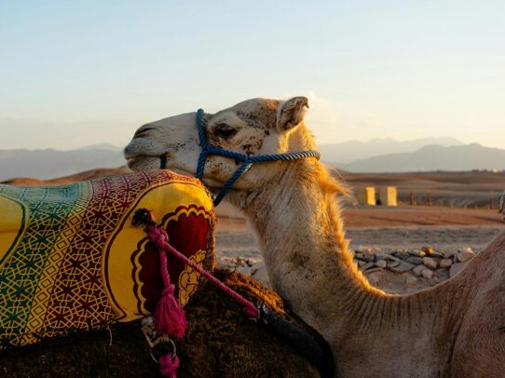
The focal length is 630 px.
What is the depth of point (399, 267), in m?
9.039
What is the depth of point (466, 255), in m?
9.062
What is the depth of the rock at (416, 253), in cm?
947.7
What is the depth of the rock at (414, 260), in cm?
919.5
